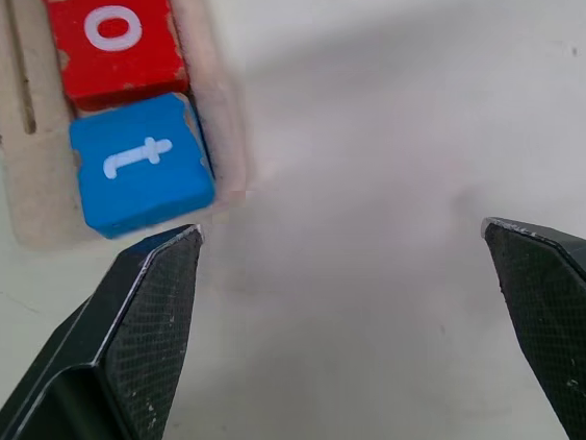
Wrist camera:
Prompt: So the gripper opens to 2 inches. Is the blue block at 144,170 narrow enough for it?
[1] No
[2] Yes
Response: [2]

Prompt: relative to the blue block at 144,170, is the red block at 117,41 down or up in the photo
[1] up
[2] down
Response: [1]

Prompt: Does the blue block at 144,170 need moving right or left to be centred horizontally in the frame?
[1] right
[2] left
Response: [1]

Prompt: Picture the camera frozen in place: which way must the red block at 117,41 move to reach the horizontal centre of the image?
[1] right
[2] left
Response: [1]

